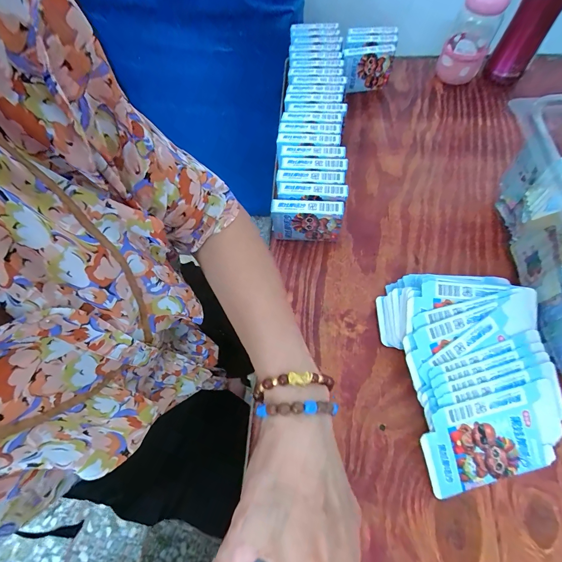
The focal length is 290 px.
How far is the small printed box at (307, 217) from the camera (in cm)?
40.4
